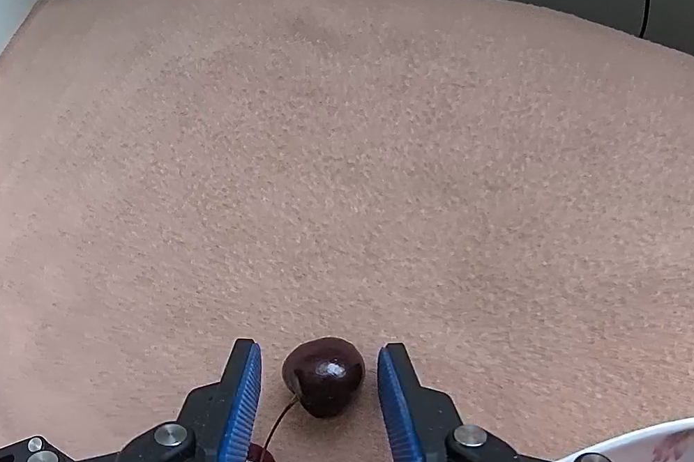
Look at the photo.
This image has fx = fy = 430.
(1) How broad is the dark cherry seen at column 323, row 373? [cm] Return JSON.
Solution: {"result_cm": 2.3}
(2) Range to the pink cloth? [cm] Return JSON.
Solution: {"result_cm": 11.7}
